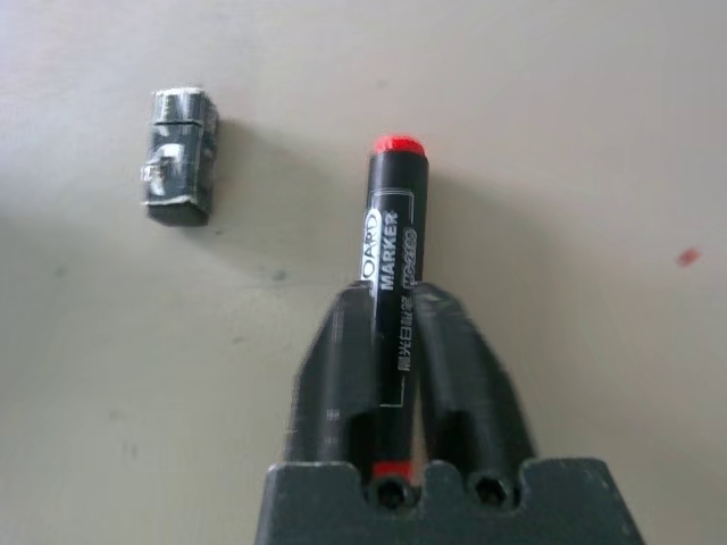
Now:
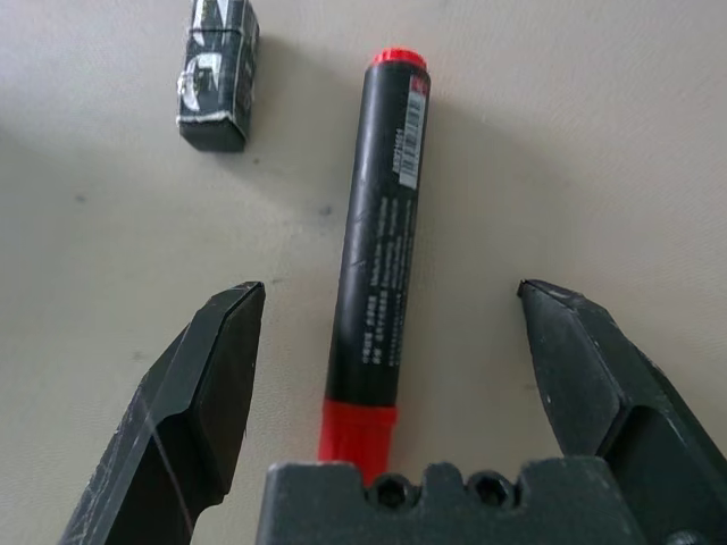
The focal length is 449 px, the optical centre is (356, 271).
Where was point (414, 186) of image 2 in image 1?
moved
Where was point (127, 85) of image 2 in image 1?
[101, 168]
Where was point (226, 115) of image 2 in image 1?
[188, 198]
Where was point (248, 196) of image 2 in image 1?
[211, 265]
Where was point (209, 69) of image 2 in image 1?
[172, 158]
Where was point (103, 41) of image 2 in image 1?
[80, 129]
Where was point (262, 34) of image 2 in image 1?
[222, 118]
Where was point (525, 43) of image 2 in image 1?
[451, 121]
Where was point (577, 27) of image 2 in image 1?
[495, 106]
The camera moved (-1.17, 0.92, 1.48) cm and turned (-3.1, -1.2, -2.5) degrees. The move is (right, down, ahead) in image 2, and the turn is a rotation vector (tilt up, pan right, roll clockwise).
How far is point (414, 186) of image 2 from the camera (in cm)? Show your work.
Match in image 1: it moved, so can't triangulate
Depth by eye: about 10.8 cm
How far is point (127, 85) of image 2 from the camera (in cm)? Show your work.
Match in image 1: (101, 168)
Lens distortion: small
Corrected for the turn = (101, 168) rotated by (3.1, 1.2, 2.5) degrees = (115, 133)
Shift in y = 133 - 85 = 48 px
Pixels from centre = 133 - 271 = -138 px
Depth = (focal length * move down - pixels from centre * move ahead) / shift = (449 * 0.92 - (-138) * 1.48) / 48 = (413.08 - (-204.24)) / 48 = 617.32 / 48 = 12.9 cm
